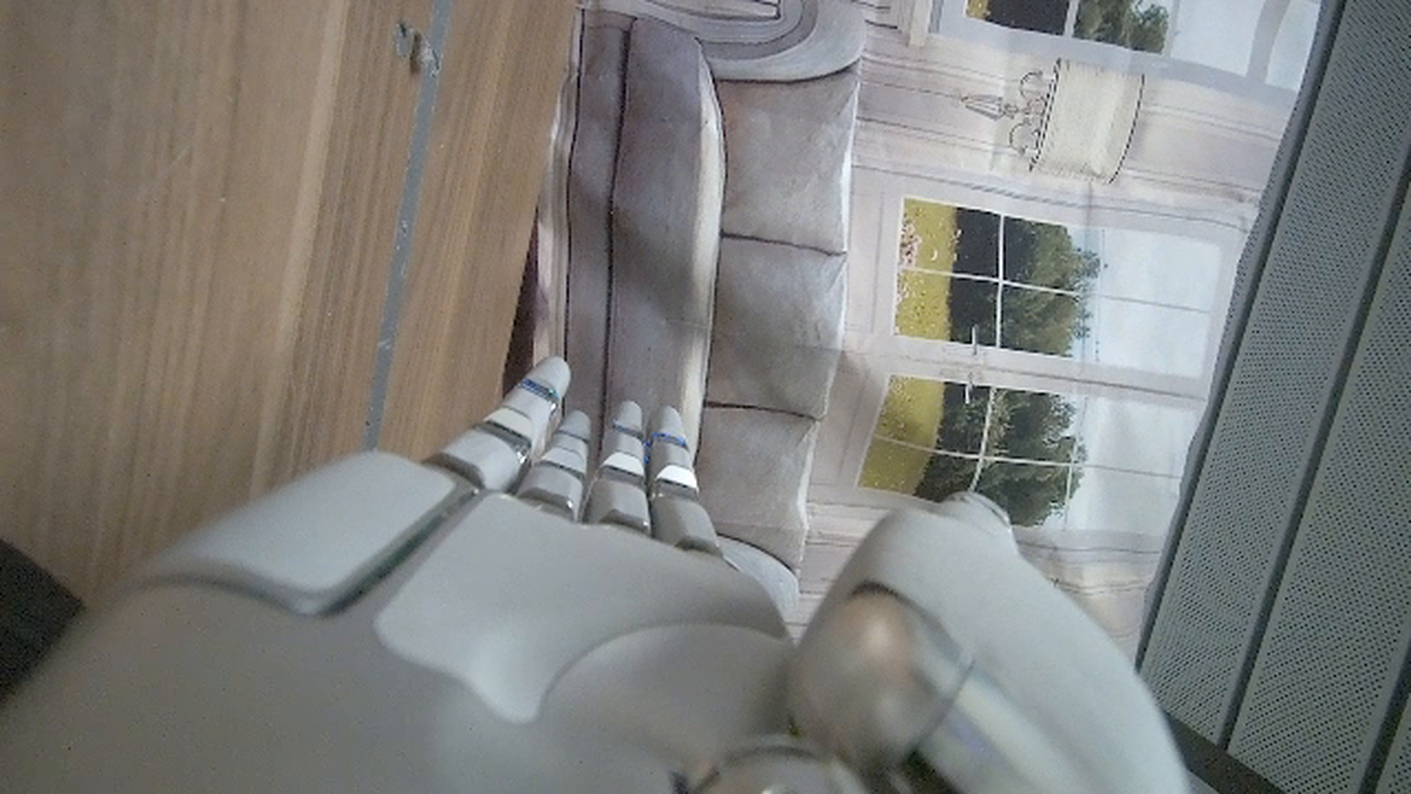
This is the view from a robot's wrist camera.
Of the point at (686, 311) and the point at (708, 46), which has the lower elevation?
The point at (708, 46)
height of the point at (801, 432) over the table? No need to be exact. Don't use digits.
Thirty-six centimetres
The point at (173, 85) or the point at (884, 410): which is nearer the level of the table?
The point at (173, 85)
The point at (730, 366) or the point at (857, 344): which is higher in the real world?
The point at (857, 344)
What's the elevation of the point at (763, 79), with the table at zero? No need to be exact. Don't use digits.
Twenty-two centimetres
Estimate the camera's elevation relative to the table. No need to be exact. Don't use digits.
Fifteen centimetres
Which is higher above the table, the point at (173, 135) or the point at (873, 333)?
The point at (873, 333)
